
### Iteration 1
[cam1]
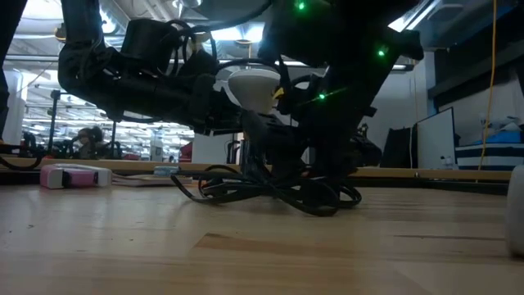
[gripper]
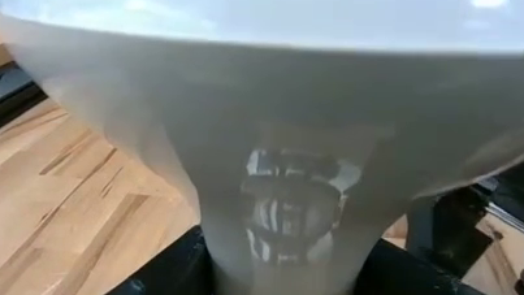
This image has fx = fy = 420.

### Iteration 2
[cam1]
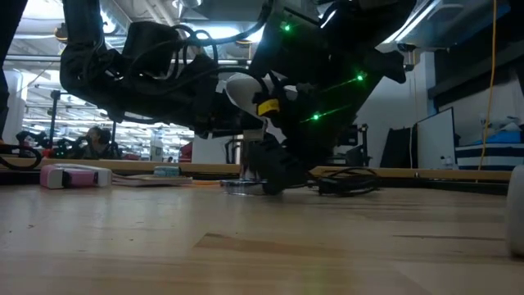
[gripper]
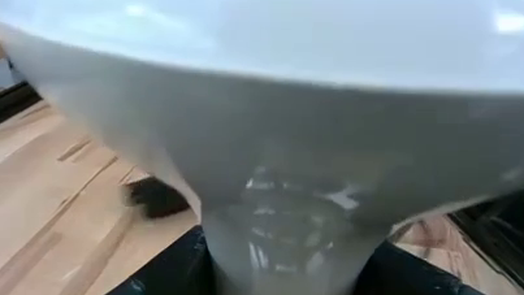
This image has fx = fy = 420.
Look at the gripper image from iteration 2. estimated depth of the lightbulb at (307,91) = 0.048 meters
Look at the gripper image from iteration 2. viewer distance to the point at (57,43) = 0.050 meters
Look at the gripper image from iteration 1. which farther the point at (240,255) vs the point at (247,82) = the point at (240,255)
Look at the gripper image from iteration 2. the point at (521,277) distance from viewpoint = 0.150 meters
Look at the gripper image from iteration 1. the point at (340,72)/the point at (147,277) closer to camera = the point at (340,72)
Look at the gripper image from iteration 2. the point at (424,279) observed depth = 0.074 meters
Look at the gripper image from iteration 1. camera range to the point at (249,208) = 0.066 meters
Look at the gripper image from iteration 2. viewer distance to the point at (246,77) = 0.047 meters
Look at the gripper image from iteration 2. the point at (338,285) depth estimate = 0.080 meters
